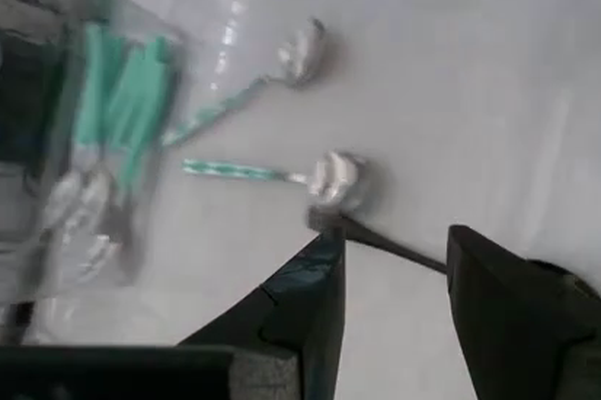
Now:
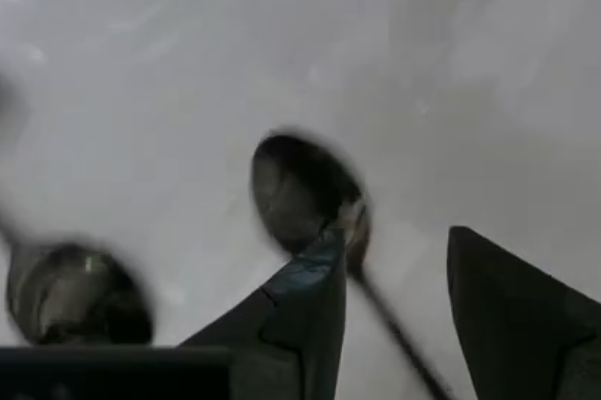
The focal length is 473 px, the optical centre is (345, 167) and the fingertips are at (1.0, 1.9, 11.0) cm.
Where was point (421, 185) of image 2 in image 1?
out of view
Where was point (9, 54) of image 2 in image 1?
[362, 141]
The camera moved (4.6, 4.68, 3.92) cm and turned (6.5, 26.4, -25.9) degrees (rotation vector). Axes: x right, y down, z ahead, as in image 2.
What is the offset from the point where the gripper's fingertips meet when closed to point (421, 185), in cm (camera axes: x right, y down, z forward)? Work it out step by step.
Same point in image 1: out of view, so can't triangulate
Depth: about 19.0 cm
Right of the camera = (x - centre x) * depth / focal length = (421 - 345) * 19.0 / 473 = 3.1 cm
Down from the camera = (y - centre y) * depth / focal length = (185 - 167) * 19.0 / 473 = 0.7 cm
From the fingertips = (right, down, depth) - fingertips = (3.1, 0.7, 19.0) - (1.0, 1.9, 11.0) = (2.1, -1.2, 8.0) cm
Would closing now pinch that exact spot? no
